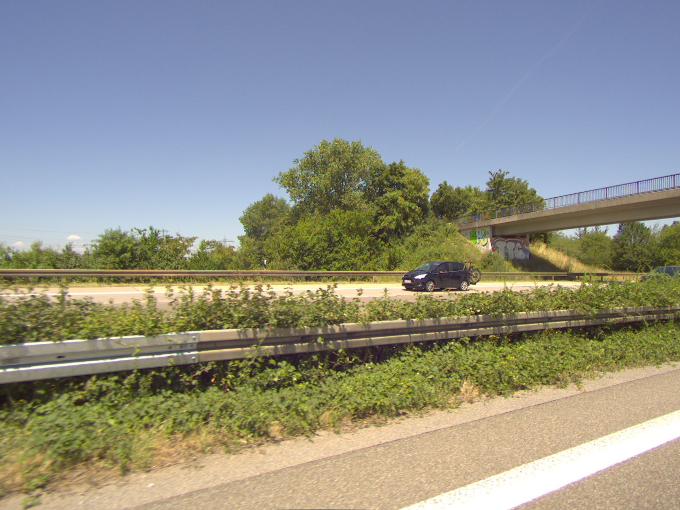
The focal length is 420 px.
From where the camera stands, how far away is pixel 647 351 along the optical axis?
6.93 metres

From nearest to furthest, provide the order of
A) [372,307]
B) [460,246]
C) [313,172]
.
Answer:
[372,307]
[460,246]
[313,172]

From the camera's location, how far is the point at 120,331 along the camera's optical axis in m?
3.78

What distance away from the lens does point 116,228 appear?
2231 cm

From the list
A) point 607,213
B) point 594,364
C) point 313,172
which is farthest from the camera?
point 313,172

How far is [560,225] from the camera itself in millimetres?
42460

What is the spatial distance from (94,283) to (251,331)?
17697 mm

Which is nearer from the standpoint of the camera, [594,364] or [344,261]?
[594,364]

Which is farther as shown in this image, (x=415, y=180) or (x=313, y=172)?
(x=313, y=172)

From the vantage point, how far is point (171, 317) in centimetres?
407

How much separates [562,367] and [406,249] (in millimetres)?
43686

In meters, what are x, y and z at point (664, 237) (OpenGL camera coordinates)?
(60.43, 3.05, -80.50)

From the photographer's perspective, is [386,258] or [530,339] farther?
[386,258]

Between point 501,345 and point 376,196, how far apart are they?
47157mm

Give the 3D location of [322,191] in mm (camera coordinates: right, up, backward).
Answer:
(-2225, 7605, -51905)

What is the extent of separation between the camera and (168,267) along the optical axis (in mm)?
20970

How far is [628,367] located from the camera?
6173 mm

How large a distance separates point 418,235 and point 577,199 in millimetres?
17733

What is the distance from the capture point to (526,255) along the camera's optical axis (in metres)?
47.9

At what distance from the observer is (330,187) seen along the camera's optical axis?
2052 inches

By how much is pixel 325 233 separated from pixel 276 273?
517 cm

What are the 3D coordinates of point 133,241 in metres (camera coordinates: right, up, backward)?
(-11.60, 0.72, -23.05)

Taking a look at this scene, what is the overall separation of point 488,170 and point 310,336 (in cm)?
5593
